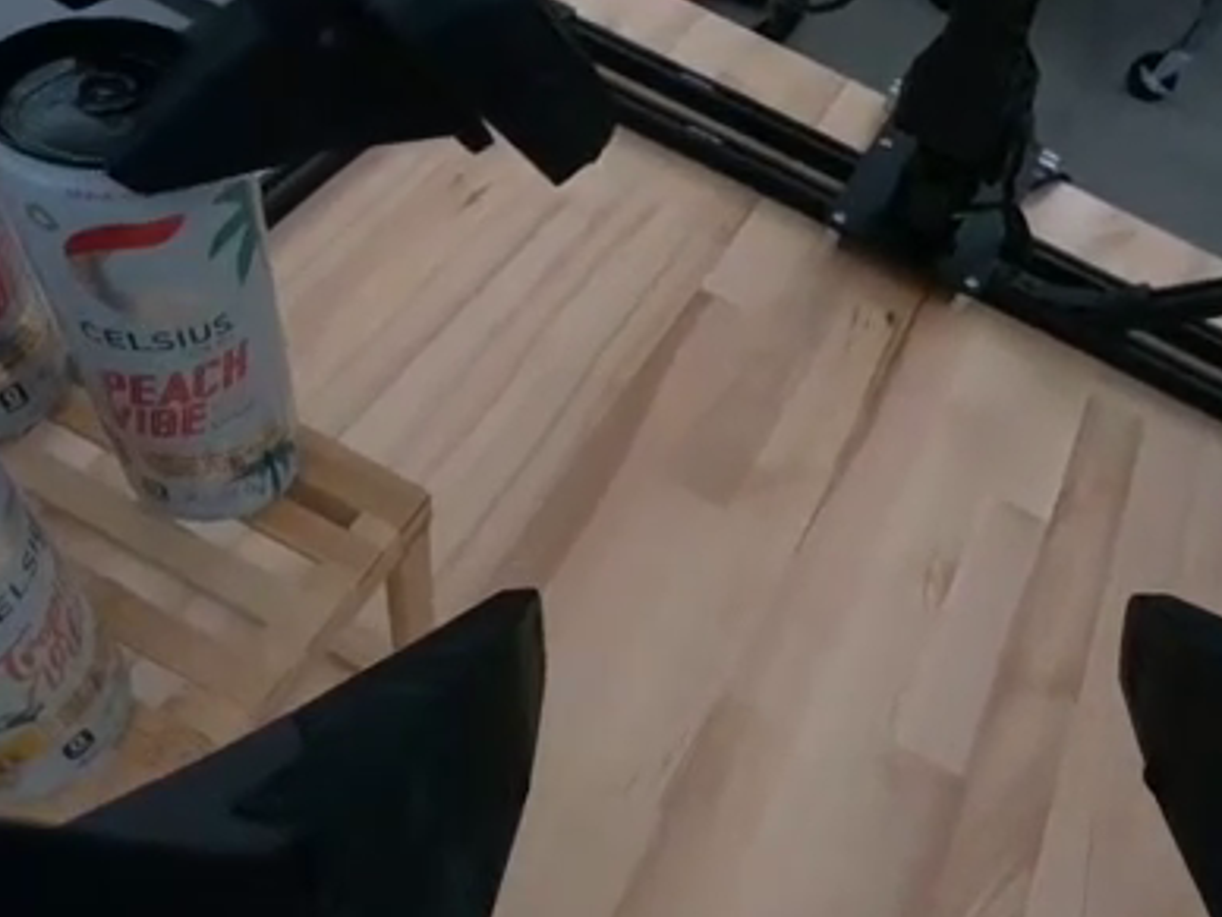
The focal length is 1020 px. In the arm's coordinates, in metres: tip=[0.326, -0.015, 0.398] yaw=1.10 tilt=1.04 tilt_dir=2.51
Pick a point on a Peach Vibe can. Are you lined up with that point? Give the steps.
Peach Vibe can: at (149, 310)
Where the gripper would land if lowered vertically: below the image
Error right in the image ≈ -0.138 m
Error up in the image ≈ 0.137 m
Image right, in the arm's axes = (cos(yaw), sin(yaw)) = (cos(1.10), sin(1.10)) = (0.454, 0.891)
Image up, in the arm's axes = (-sin(yaw), cos(yaw)) = (-0.891, 0.454)
Move = error right × image right + error up × image up = -0.138 × (0.454, 0.891) + 0.137 × (-0.891, 0.454) = (-0.185, -0.061) m
Target = tip + move = (0.326, -0.015) + (-0.185, -0.061) = (0.141, -0.076) m
Length of the move = √((-0.185)² + (-0.061)²) = 0.195 m
Lined up (within 0.02 m)? 0.195 ≥ 0.02, so no
